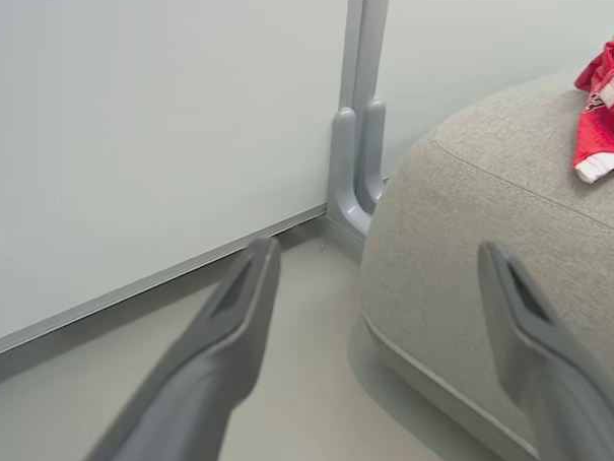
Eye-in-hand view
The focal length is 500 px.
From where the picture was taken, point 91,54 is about 46.7 cm away.
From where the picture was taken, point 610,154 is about 35.9 cm away.
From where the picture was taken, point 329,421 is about 56.7 cm away.
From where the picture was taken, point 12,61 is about 42.8 cm away.
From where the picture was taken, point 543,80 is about 55.9 cm away.
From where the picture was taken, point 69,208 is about 52.6 cm away.
